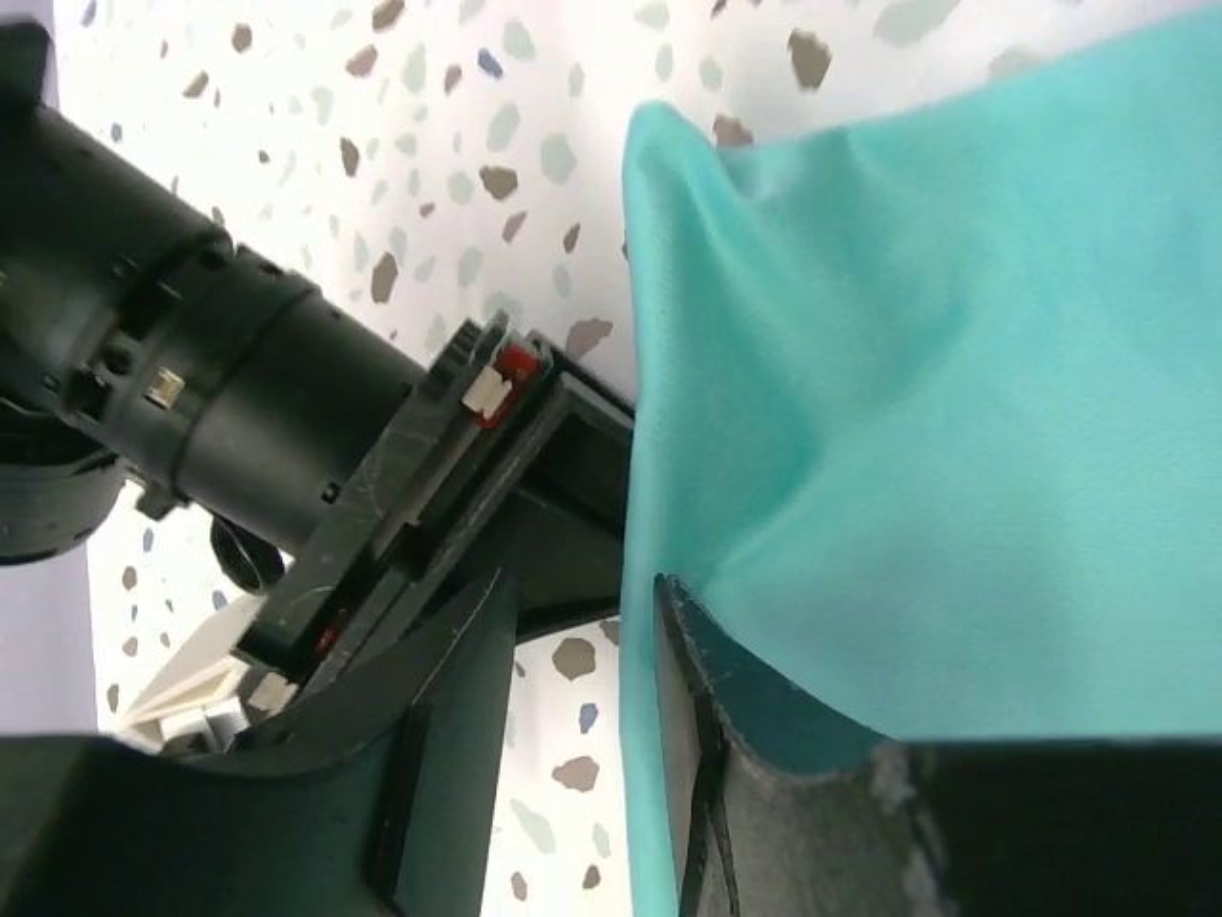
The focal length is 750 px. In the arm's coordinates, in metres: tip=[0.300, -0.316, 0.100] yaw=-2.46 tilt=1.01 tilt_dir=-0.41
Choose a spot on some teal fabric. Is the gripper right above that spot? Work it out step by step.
Teal fabric: at (927, 453)
Going straight down, the gripper lands at: (698, 564)
Offset right in the picture ~ 0.049 m
Offset up in the picture ~ 0.027 m
Picture right, in the arm's axes = (cos(yaw), sin(yaw)) = (cos(-2.46), sin(-2.46)) = (-0.777, -0.630)
Picture up, in the arm's axes = (-sin(yaw), cos(yaw)) = (0.630, -0.777)
Move = offset right * picture right + offset up * picture up = 0.049 * (-0.777, -0.630) + 0.027 * (0.630, -0.777) = (-0.021, -0.052) m
Goal = tip + move = (0.300, -0.316) + (-0.021, -0.052) = (0.279, -0.368) m
Distance to move = sqrt((-0.021)**2 + (-0.052)**2) = 0.056 m
Lined up (within 0.02 m)? 0.056 >= 0.02, so no
